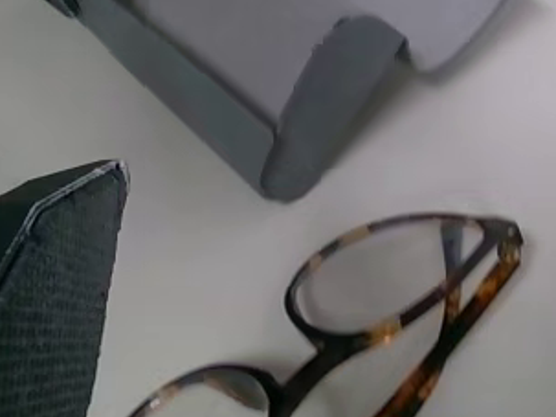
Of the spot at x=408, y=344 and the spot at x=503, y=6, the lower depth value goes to the spot at x=408, y=344.
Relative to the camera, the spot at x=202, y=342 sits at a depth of 18 centimeters.
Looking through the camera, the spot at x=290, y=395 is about 17 centimeters away.
